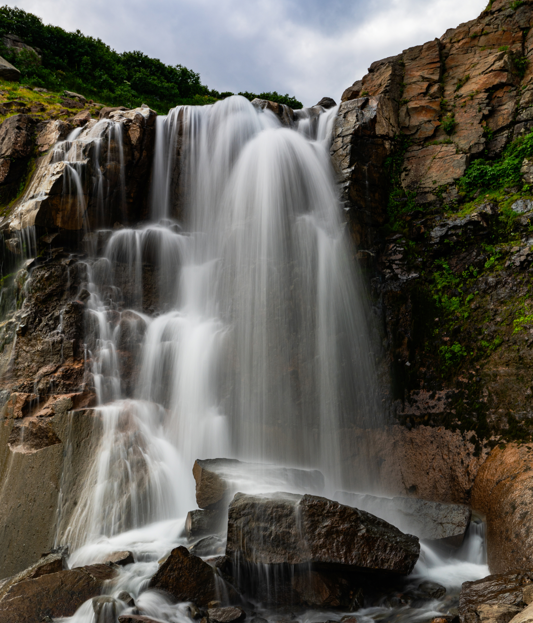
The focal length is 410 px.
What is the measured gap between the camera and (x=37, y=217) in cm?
1083

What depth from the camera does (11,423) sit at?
29.1 feet

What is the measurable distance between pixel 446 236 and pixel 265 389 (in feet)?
20.9

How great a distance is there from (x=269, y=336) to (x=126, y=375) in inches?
147

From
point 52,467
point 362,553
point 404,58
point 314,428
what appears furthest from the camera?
point 404,58

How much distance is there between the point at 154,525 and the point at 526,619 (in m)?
6.08

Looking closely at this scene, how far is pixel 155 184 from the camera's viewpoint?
1335 centimetres

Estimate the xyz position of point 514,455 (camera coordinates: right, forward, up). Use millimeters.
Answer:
(4436, 7301, -2564)

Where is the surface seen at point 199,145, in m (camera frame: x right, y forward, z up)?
(-2.26, 13.79, 5.58)

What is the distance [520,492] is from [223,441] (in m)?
5.87

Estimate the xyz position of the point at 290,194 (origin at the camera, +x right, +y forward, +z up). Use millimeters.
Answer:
(716, 12305, 3534)

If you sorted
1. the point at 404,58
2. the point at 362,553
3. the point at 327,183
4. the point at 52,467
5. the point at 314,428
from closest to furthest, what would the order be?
1. the point at 362,553
2. the point at 52,467
3. the point at 314,428
4. the point at 327,183
5. the point at 404,58

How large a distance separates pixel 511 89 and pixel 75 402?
48.9 feet

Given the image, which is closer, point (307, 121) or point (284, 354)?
point (284, 354)

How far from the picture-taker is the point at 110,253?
468 inches

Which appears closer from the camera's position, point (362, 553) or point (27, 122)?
point (362, 553)

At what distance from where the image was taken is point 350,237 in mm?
11688

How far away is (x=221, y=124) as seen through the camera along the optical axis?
14.0 m

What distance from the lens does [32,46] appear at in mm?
25375

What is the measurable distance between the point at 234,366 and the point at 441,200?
7.75m

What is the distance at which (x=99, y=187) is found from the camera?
12000 millimetres

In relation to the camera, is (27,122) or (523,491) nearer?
(523,491)

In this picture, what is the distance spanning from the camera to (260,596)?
5605mm
